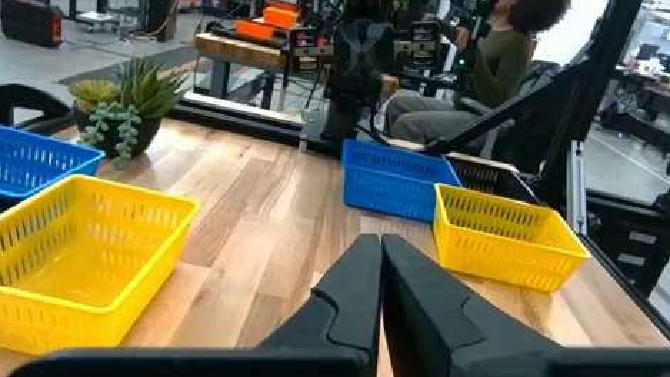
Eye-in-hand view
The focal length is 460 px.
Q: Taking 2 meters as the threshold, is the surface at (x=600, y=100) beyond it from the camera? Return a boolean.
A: False
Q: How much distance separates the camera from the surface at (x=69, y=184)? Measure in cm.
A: It's about 37.1 centimeters away.
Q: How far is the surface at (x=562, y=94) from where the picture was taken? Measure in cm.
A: The camera is 71.0 centimeters from the surface at (x=562, y=94).
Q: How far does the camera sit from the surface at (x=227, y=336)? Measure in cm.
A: The depth is 33.7 centimeters.
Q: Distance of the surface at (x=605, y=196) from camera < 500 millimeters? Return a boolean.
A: False
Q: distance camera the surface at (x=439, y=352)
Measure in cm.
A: The depth is 6.3 centimeters.
